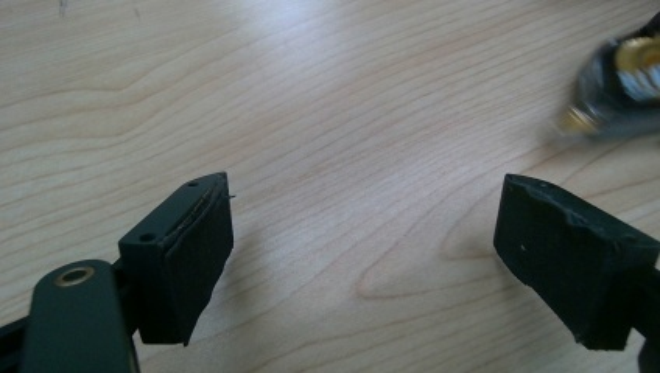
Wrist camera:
Operator: Please report the distance between the lens and the point at column 223, row 327. Measure in centimeters. Digits only.
Robot: 9.6
Operator: Give me the difference in range between the point at column 122, row 55 and the point at column 203, row 249, the first being farther. Measure in centimeters. Digits only.
Robot: 7.6
Operator: camera to the point at column 363, row 181 distance pls
Measure in centimeters. Digits only.
Robot: 11.6
Operator: Quick one: how much further out is the point at column 111, row 76 than the point at column 486, row 334 in centimeters? Digits only.
Robot: 5.3
Operator: What's the range from the camera to the point at column 428, row 291 in centimeters? Digits only.
Robot: 9.8
Operator: How far is the point at column 122, row 55 to the point at column 203, row 249 in centimeters? Digits only.
Robot: 12.5
